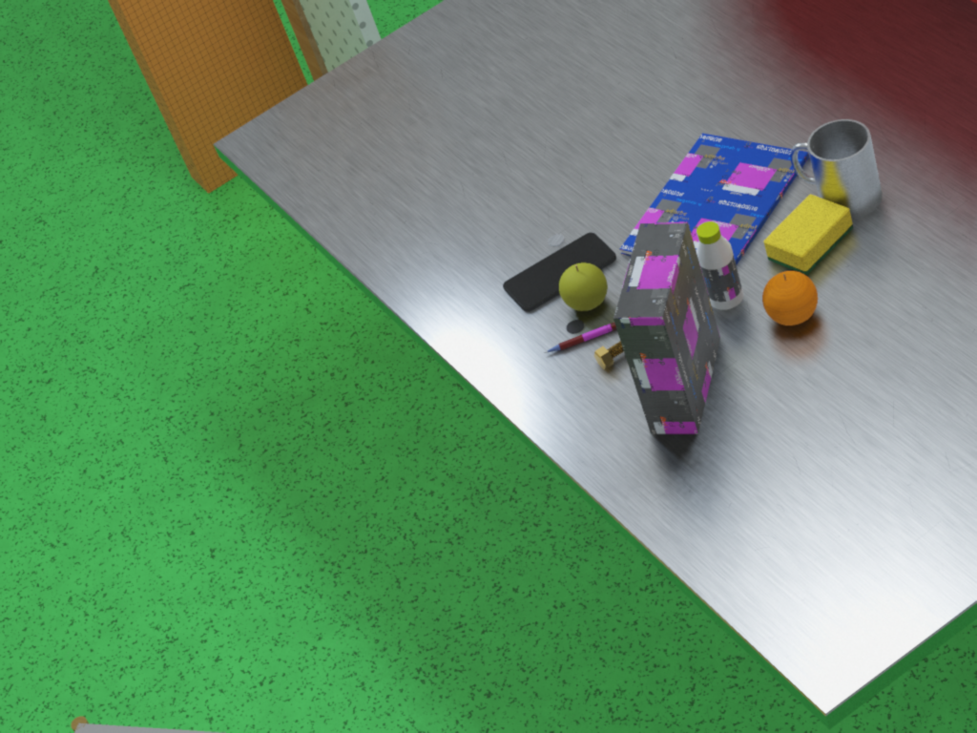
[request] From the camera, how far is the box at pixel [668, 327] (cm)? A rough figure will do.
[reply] 277
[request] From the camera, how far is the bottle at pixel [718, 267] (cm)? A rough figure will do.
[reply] 298
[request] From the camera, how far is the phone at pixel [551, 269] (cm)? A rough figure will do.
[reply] 317
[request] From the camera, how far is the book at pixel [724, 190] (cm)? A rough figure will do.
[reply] 319
